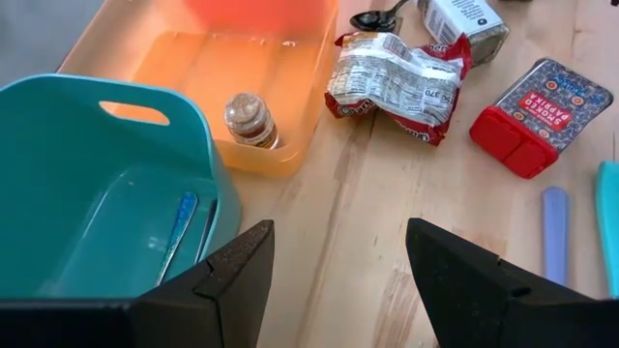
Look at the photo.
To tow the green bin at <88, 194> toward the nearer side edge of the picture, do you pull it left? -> yes
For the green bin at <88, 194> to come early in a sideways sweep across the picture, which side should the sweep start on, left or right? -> left
